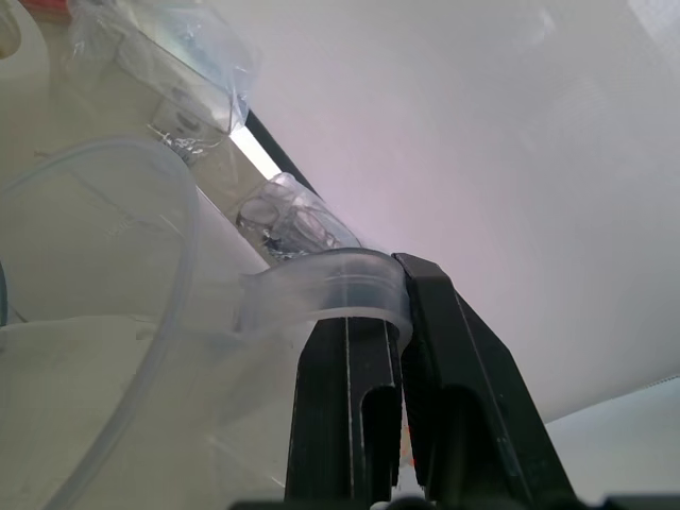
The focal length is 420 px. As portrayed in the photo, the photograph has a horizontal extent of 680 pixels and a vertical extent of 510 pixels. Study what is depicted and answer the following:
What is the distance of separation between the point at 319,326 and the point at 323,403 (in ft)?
0.04

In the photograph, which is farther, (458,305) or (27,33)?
(27,33)

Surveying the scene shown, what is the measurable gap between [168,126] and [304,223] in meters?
0.20

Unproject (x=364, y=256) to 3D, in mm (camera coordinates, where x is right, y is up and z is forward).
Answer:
(6, -1, 78)

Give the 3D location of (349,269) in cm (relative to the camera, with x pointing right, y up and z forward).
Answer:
(0.3, -0.3, 7.5)

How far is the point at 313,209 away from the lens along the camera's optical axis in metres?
0.60

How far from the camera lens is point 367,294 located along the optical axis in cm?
7.1

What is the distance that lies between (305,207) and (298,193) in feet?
0.10

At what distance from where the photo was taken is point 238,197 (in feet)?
1.83

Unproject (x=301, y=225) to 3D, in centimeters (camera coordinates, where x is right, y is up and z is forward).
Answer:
(-4.4, 3.7, 55.9)

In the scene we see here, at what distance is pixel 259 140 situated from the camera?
76.6cm

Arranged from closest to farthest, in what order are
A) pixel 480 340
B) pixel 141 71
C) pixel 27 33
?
pixel 480 340 → pixel 27 33 → pixel 141 71

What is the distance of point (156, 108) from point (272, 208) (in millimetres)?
181

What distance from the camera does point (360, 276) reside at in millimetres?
74

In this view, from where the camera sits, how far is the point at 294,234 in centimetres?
54.7

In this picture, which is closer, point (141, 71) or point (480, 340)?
point (480, 340)

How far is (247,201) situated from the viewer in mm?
546

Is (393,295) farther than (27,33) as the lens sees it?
No

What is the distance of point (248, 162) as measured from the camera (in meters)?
0.61

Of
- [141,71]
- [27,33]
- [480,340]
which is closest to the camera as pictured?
[480,340]

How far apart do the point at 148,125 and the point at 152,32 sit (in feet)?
0.41

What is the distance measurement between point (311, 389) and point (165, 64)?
1.806 ft

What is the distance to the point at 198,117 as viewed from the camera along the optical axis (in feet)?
1.69
